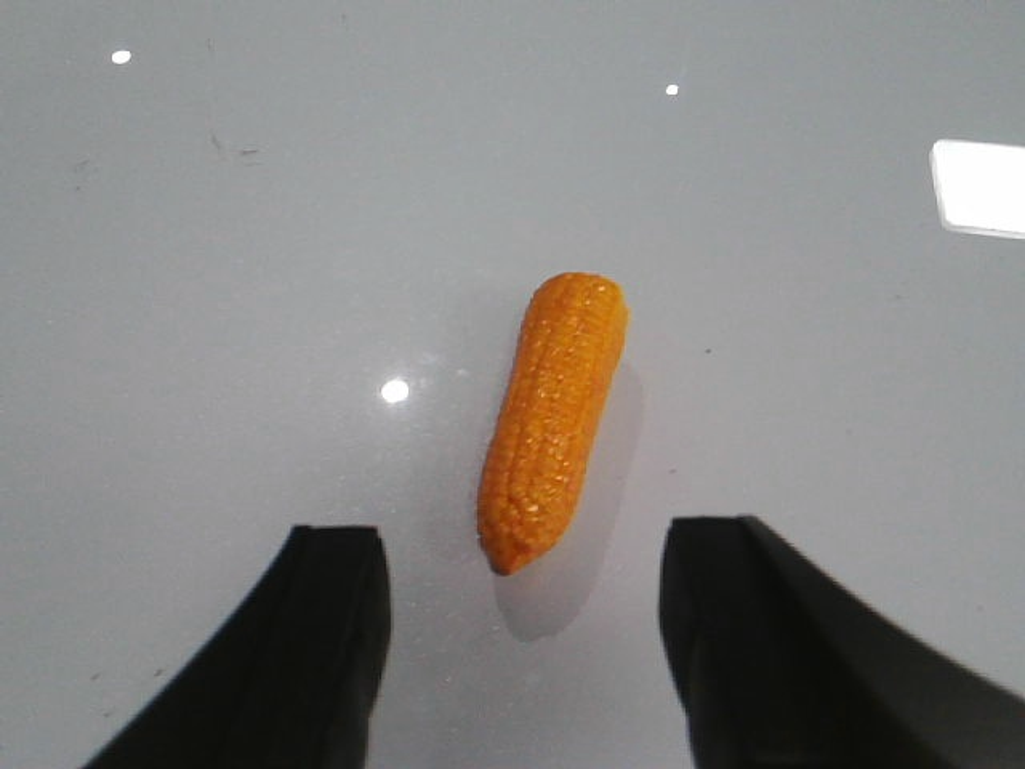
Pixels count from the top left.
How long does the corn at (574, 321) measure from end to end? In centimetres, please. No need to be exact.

Judging from the image, the corn at (574, 321) is about 13 centimetres long.

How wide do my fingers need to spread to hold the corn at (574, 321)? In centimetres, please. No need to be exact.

In reality, the corn at (574, 321) is 4 centimetres wide.

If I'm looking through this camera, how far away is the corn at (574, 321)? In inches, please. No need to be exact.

The corn at (574, 321) lies at roughly 13 inches from the camera.

